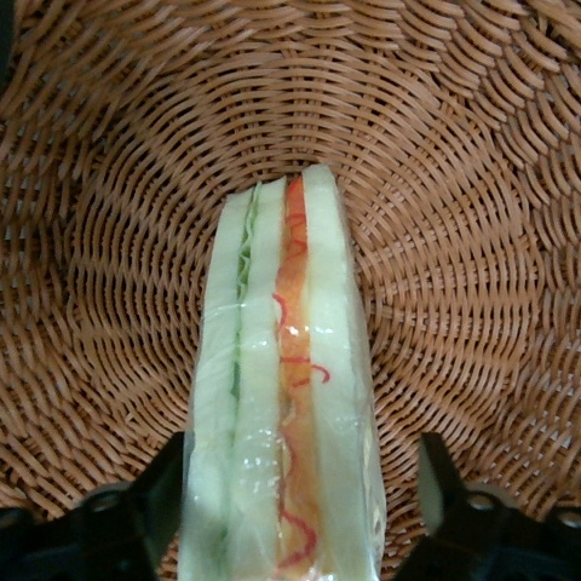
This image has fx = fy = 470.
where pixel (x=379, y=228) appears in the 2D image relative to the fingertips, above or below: above
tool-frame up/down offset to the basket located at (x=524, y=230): up by 2.9 inches
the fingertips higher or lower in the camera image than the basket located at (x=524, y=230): lower
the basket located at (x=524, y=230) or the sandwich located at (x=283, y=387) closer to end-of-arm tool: the sandwich
